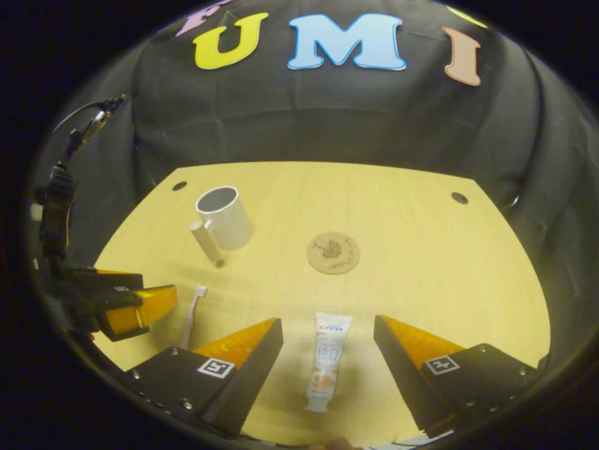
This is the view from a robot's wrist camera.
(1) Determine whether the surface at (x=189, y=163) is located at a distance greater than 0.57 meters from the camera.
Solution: Yep.
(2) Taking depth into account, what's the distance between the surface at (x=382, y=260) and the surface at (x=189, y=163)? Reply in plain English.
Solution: Approximately 0.883 meters.
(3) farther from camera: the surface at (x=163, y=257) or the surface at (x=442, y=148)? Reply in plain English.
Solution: The surface at (x=442, y=148) is the more distant one.
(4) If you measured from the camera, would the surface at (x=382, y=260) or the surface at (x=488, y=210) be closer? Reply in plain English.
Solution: The surface at (x=382, y=260), it seems.
